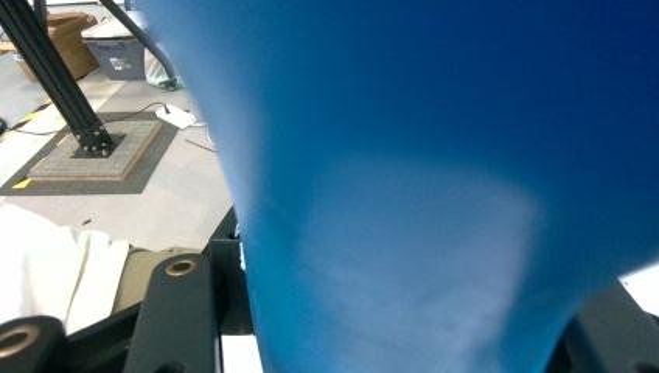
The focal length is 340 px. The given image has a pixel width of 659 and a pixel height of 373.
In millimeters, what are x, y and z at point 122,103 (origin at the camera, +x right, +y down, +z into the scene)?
(-1173, -468, 1904)

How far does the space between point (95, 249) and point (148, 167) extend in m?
1.228

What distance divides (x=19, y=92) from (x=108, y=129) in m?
0.992

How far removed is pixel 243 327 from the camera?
0.085m

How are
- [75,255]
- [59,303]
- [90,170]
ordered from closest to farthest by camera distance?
[59,303]
[75,255]
[90,170]

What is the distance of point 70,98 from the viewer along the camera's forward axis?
4.529 ft

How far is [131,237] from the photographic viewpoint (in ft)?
3.853

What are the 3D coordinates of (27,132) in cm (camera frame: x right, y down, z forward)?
(-157.7, -27.7, 175.3)

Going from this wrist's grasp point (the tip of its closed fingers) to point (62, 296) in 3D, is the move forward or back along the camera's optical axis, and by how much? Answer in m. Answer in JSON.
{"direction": "forward", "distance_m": 0.186}

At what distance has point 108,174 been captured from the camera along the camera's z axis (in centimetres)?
141.6

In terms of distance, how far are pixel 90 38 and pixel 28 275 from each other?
7.580ft

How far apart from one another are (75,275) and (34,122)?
2098 millimetres

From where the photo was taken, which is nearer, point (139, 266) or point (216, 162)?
point (139, 266)

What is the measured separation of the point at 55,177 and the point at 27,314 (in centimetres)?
149.2

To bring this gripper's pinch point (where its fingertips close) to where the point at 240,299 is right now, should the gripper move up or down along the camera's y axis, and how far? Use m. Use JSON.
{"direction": "down", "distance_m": 0.022}

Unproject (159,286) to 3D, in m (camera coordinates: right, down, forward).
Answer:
(-0.036, 0.021, 0.071)

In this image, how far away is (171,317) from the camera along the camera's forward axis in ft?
0.200

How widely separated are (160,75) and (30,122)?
0.725 m

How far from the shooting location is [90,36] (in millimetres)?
2024

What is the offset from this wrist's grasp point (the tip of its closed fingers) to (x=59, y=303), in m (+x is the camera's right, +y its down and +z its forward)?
(-0.243, 0.096, 0.179)

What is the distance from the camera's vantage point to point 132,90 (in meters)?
2.011

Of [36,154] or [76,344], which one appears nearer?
[76,344]

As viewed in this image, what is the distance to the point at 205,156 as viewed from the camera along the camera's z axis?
1.505 m

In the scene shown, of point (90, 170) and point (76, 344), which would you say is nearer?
point (76, 344)

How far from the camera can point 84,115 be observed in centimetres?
144.6

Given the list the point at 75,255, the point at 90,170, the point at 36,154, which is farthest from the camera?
the point at 36,154

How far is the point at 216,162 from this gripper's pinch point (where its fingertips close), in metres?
1.444
